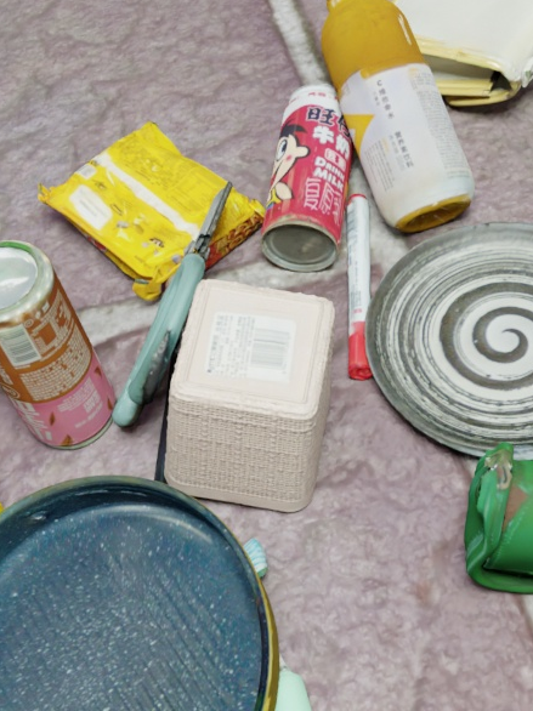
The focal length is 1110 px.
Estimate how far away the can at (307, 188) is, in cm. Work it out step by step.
Edge pixels: (323, 83), (296, 271)
Physical span across the view ≈ 13.3 cm
Span in pixels = √((323 − 296)² + (271 − 83)²) = 190 px
Depth = focal length × physical span ÷ span in pixels = 1110 × 13.3 ÷ 190 = 77.7 cm
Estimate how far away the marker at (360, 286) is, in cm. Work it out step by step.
Edge pixels: (358, 193), (359, 380)
Physical span across the view ≈ 12.4 cm
Span in pixels = √((359 − 358)² + (380 − 193)²) = 187 px
Depth = focal length × physical span ÷ span in pixels = 1110 × 12.4 ÷ 187 = 73.6 cm
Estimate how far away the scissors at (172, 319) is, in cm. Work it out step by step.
Edge pixels: (229, 182), (124, 428)
Physical span across the view ≈ 16.2 cm
Span in pixels = √((229 − 124)² + (428 − 182)²) = 267 px
Depth = focal length × physical span ÷ span in pixels = 1110 × 16.2 ÷ 267 = 67.3 cm
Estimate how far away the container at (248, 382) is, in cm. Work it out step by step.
Edge pixels: (266, 287), (231, 503)
Physical span across the view ≈ 12.4 cm
Span in pixels = √((266 − 231)² + (503 − 287)²) = 219 px
Depth = focal length × physical span ÷ span in pixels = 1110 × 12.4 ÷ 219 = 62.8 cm
